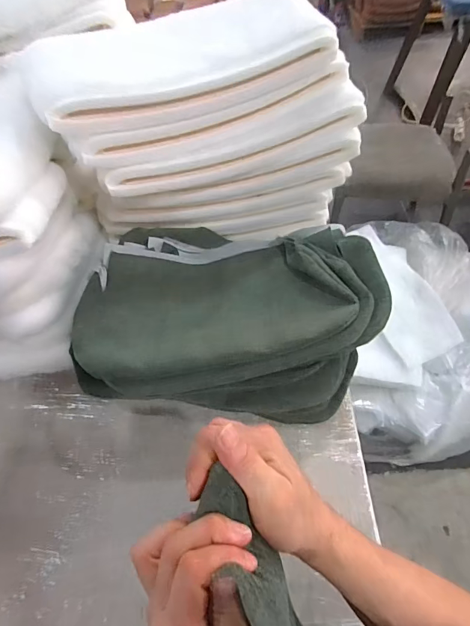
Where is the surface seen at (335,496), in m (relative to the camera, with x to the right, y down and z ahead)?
(0.156, 0.285, 0.617)

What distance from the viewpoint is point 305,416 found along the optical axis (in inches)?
25.77

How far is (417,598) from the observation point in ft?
0.991

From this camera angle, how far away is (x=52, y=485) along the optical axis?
2.086ft

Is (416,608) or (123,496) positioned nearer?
(416,608)

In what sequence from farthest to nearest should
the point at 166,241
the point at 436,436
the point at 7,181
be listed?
the point at 436,436
the point at 166,241
the point at 7,181

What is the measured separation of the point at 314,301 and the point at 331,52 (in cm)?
38.5

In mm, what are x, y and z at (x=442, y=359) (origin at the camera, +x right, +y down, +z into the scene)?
(692, 156, 1329)

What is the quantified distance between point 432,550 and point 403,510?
126 mm

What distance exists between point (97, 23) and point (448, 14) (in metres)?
2.188

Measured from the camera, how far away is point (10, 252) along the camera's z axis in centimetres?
53.2

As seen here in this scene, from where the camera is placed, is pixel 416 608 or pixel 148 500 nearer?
pixel 416 608

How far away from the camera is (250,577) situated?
257 millimetres

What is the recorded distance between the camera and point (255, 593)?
254 millimetres

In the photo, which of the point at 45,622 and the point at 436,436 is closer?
the point at 45,622

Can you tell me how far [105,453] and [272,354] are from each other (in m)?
0.334

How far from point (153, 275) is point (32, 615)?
21.05 inches

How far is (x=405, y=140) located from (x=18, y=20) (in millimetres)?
1540

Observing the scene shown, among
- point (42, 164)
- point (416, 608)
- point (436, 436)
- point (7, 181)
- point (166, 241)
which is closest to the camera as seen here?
point (416, 608)

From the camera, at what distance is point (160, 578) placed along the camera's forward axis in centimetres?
27.2

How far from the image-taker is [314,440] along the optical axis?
666 mm

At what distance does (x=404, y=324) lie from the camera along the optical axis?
138.4 cm

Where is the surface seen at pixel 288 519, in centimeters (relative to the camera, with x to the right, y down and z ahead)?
(3.9, 15.0, 28.9)
